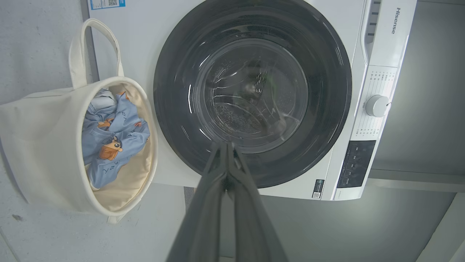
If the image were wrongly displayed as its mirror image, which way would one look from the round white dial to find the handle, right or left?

right

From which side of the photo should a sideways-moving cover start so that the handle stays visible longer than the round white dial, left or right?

right

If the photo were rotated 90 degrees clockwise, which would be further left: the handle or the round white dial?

the round white dial

